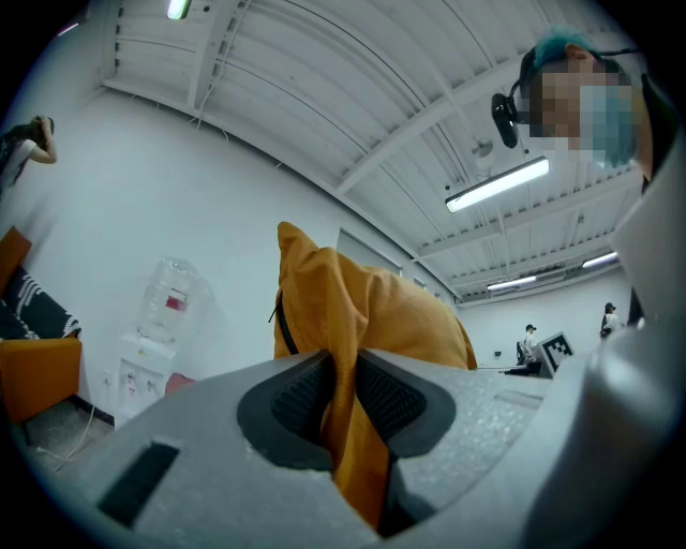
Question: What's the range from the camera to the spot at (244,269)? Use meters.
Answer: 1.154 meters from the camera.

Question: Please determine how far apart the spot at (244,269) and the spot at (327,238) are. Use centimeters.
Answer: It comes to 93.9 centimeters.

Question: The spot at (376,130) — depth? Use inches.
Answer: Depth: 49.4 inches.

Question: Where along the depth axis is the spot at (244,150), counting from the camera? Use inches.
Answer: Close to 52.5 inches.

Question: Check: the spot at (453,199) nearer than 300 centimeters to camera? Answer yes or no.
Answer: Yes.

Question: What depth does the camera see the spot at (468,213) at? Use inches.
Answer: 75.4 inches from the camera.

